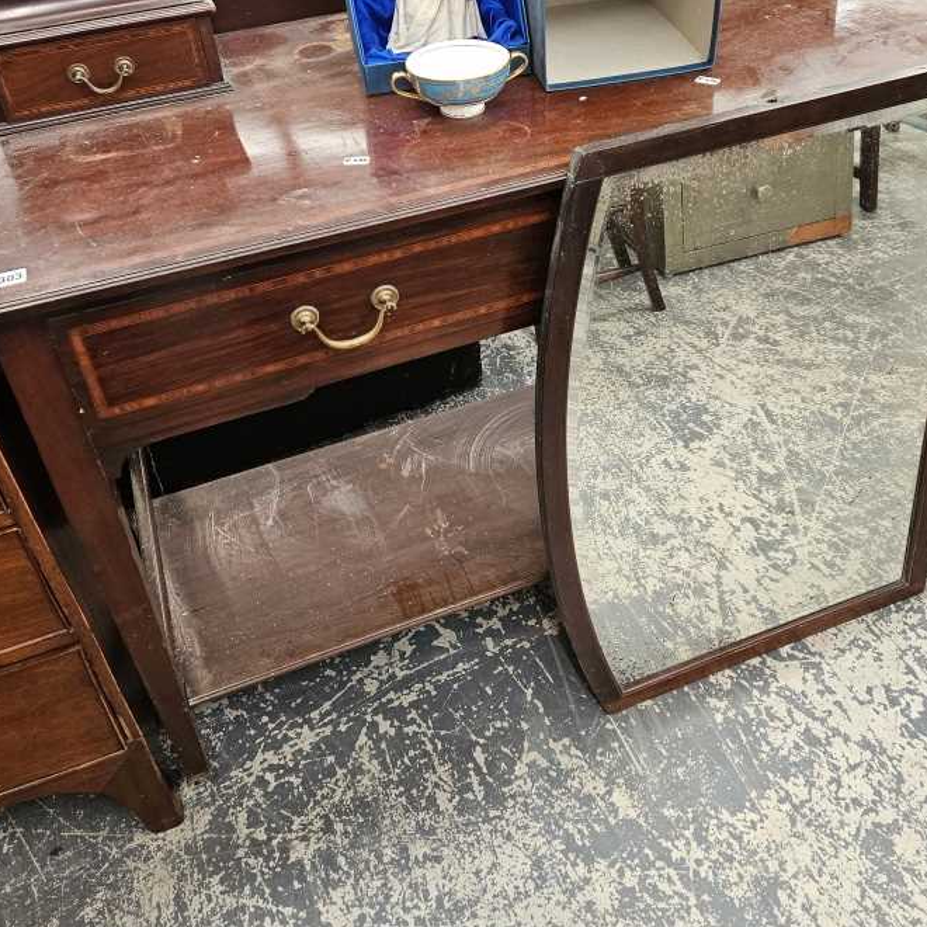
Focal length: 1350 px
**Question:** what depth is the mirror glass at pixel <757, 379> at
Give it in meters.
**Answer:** 1.594 m.

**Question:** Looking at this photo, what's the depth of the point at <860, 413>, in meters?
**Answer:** 1.667 m.

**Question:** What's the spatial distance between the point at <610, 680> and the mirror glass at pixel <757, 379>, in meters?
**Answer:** 0.420 m.

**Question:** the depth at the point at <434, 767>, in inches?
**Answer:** 65.0 in.

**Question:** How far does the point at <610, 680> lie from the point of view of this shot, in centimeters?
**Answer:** 166.9 cm.

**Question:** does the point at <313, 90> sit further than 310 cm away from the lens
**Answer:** No.

